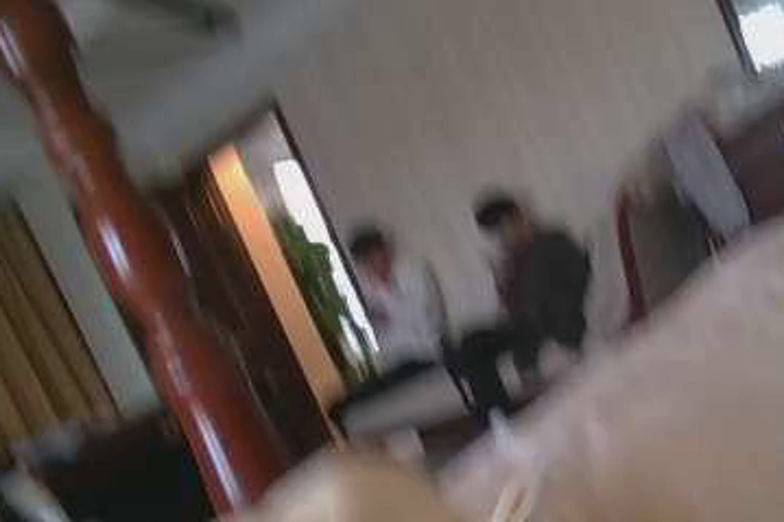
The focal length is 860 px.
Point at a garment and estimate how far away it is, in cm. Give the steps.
Position in the image: (405, 304)
Edge pixels: (393, 262), (419, 359)
Size in pixels = √((419 - 393)² + (359 - 262)²) = 100 px
Actual size ≈ 51.7 cm
Distance = focal length × actual size / size in pixels = 860 × 51.7 / 100 = 444.6 cm
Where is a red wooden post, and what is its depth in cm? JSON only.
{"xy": [22, 29], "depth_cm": 81.4}
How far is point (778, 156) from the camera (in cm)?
295.8
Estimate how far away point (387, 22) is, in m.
4.162
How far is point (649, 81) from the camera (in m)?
3.591
